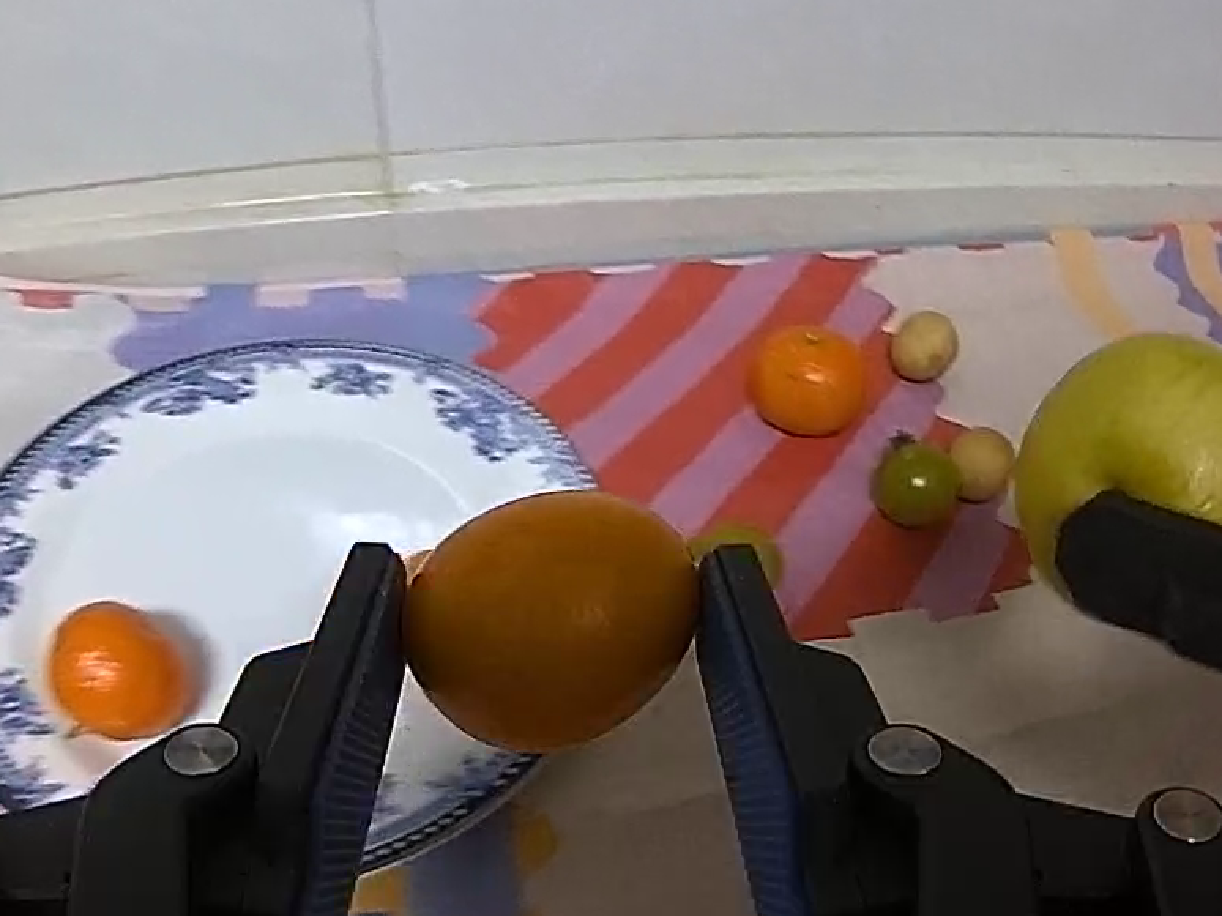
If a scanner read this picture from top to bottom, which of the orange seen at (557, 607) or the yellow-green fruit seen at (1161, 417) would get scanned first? the yellow-green fruit
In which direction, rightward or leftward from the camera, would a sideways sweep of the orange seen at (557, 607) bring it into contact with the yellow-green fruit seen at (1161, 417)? rightward
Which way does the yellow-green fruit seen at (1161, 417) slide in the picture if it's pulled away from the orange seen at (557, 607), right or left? right
